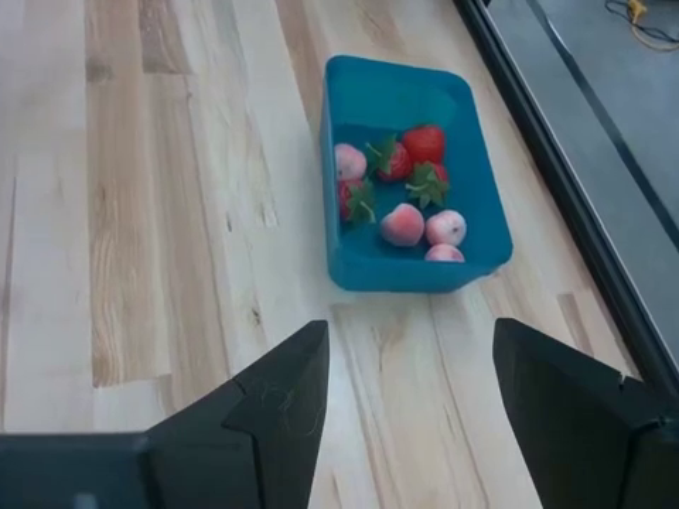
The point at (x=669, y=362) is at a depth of 0.356 meters.
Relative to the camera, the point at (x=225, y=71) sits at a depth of 0.424 meters.
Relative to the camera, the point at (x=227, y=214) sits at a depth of 0.356 meters.
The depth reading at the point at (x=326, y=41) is 0.474 meters.
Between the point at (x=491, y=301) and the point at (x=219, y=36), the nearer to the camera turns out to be the point at (x=491, y=301).
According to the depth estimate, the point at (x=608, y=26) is 2.269 meters from the camera.
